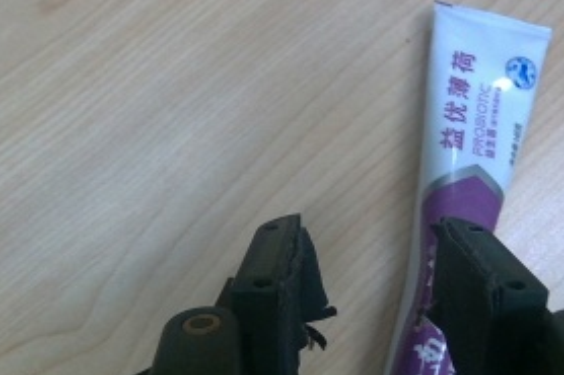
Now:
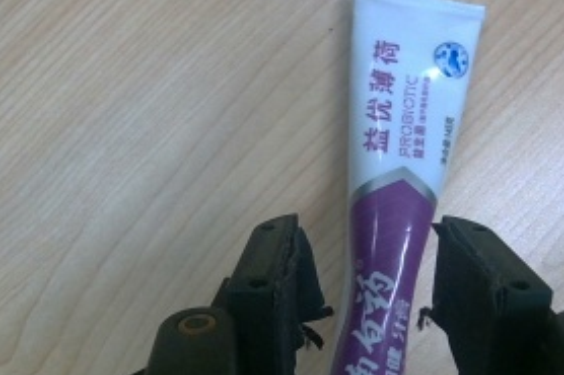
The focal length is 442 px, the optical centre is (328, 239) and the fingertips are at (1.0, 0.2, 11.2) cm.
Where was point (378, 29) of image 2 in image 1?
[456, 41]
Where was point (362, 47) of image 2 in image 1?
[440, 56]
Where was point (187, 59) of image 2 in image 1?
[275, 58]
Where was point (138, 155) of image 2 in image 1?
[222, 142]
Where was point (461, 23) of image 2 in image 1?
[530, 41]
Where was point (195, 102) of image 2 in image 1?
[278, 97]
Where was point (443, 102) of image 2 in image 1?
[512, 109]
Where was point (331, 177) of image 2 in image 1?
[401, 173]
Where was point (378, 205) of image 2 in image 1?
[451, 198]
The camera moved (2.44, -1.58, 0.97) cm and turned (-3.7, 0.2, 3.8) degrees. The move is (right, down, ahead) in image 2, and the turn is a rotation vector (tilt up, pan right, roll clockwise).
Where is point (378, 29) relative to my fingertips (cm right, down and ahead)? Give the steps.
Match in image 1: (456, 41)
Lens distortion: small
Corrected for the turn = (456, 41) rotated by (3.7, -0.2, -3.8) degrees = (444, -2)
Shift in x = 444 - 378 = 66 px
Pixels from centre = 444 - 328 = 116 px
Depth = (focal length * move right - pixels from centre * move ahead) / shift = (442 * 2.44 - 116 * 0.97) / 66 = (1078.48 - 112.52) / 66 = 965.96 / 66 = 14.6 cm
Right of the camera = (x - centre x) * depth / focal length = (378 - 328) * 14.6 / 442 = 1.7 cm
Down from the camera = (y - centre y) * depth / focal length = (29 - 239) * 14.6 / 442 = -6.9 cm
Offset = (right, down, depth) - fingertips = (1.7, -6.9, 14.6) - (1.0, 0.2, 11.2) = (0.7, -7.1, 3.4) cm
Between the fingers? no
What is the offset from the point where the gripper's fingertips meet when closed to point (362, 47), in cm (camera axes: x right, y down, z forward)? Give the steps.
Match in image 1: (440, 56)
Lens distortion: small
Corrected for the turn = (440, 56) rotated by (3.7, -0.2, -3.8) degrees = (428, 15)
Shift in x = 428 - 362 = 66 px
Pixels from centre = 428 - 328 = 100 px
Depth = (focal length * move right - pixels from centre * move ahead) / shift = (442 * 2.44 - 100 * 0.97) / 66 = (1078.48 - 97) / 66 = 981.48 / 66 = 14.9 cm
Right of the camera = (x - centre x) * depth / focal length = (362 - 328) * 14.9 / 442 = 1.1 cm
Down from the camera = (y - centre y) * depth / focal length = (47 - 239) * 14.9 / 442 = -6.5 cm
Offset = (right, down, depth) - fingertips = (1.1, -6.5, 14.9) - (1.0, 0.2, 11.2) = (0.1, -6.7, 3.7) cm
Between the fingers? no
